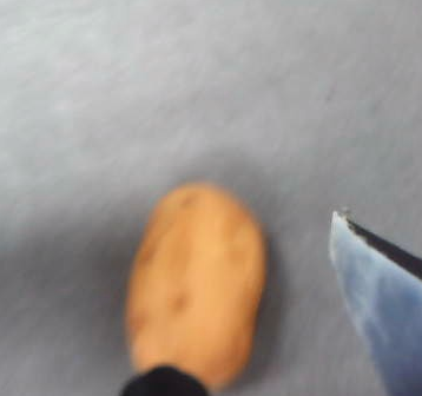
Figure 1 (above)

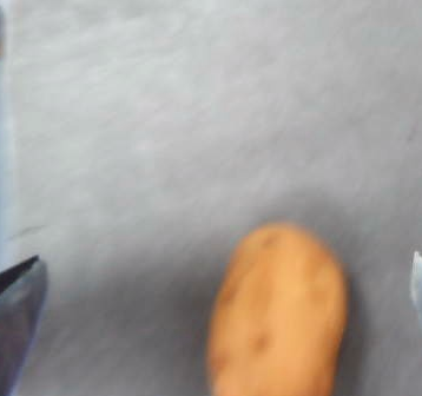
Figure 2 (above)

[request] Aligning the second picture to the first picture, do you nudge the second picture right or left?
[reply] Left.
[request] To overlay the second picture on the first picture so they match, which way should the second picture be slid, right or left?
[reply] Left.
